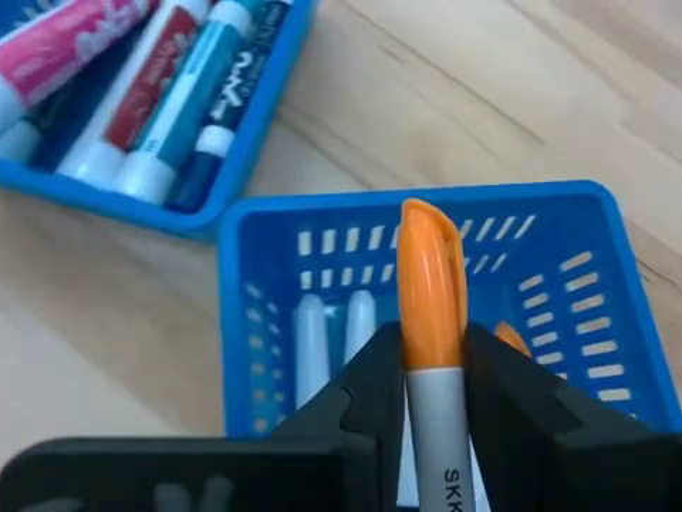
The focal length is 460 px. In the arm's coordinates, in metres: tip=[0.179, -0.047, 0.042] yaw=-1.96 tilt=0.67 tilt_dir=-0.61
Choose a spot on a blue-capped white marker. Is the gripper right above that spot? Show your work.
Blue-capped white marker: pixel (147, 177)
Spot straight below the gripper: (432, 338)
Error right in the image ≈ -0.085 m
Error up in the image ≈ 0.057 m
Image right, in the arm's axes = (cos(yaw), sin(yaw)) = (cos(-1.96), sin(-1.96)) = (-0.379, -0.925)
Image up, in the arm's axes = (-sin(yaw), cos(yaw)) = (0.925, -0.379)
Move = error right × image right + error up × image up = -0.085 × (-0.379, -0.925) + 0.057 × (0.925, -0.379) = (0.085, 0.057) m
Target = tip + move = (0.179, -0.047) + (0.085, 0.057) = (0.264, 0.010) m
Distance to move = √(0.085² + 0.057²) = 0.102 m
Lined up (within 0.02 m)? 0.102 ≥ 0.02, so no
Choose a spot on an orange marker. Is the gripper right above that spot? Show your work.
Orange marker: pixel (431, 258)
Spot straight below the gripper: (432, 338)
Error right in the image ≈ -0.003 m
Error up in the image ≈ 0.017 m
Image right, in the arm's axes = (cos(yaw), sin(yaw)) = (cos(-1.96), sin(-1.96)) = (-0.379, -0.925)
Image up, in the arm's axes = (-sin(yaw), cos(yaw)) = (0.925, -0.379)
Move = error right × image right + error up × image up = -0.003 × (-0.379, -0.925) + 0.017 × (0.925, -0.379) = (0.017, -0.004) m
Target = tip + move = (0.179, -0.047) + (0.017, -0.004) = (0.196, -0.051) m
Distance to move = √(0.017² + (-0.004)²) = 0.017 m
Lined up (within 0.02 m)? 0.017 < 0.02, so yes
